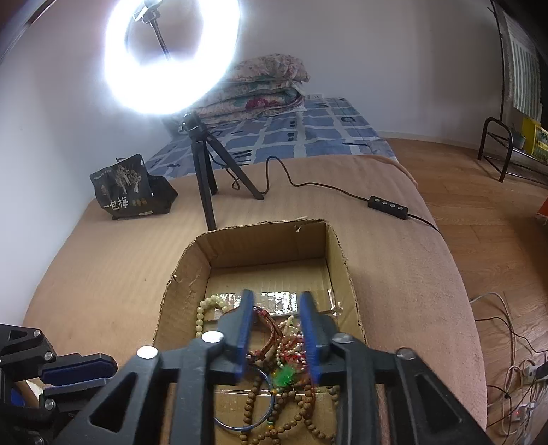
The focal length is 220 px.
Question: depth of the green pendant at (x=284, y=375)
Measure in inches.
Answer: 6 inches

Question: Between the open cardboard box at (x=264, y=241) and the black tripod at (x=204, y=177), how far is it, in inches?
Answer: 6 inches

Question: Depth reading at the black tripod at (x=204, y=177), in inches?
Answer: 13 inches

Question: Tell me how far into the scene the open cardboard box at (x=264, y=241) sits, measured from the camera. Measure in inches.
Answer: 10 inches

